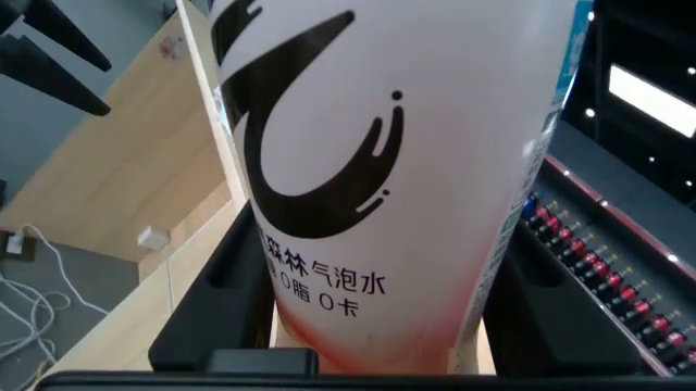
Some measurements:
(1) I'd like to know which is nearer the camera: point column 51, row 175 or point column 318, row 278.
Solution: point column 318, row 278
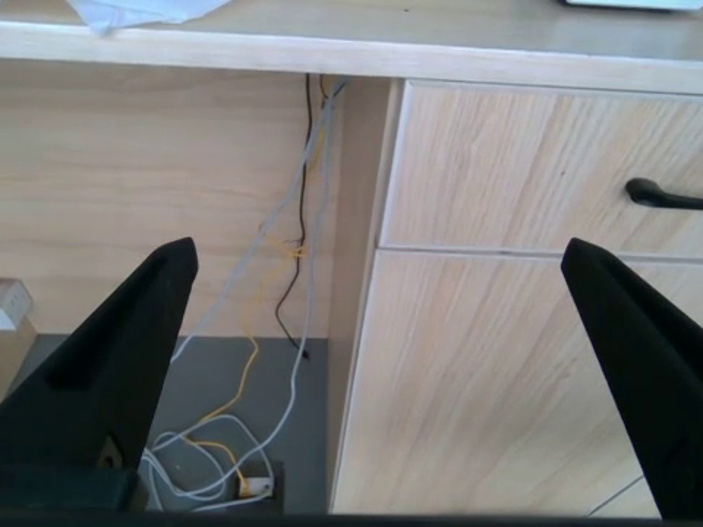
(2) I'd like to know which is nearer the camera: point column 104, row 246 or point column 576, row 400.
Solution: point column 576, row 400
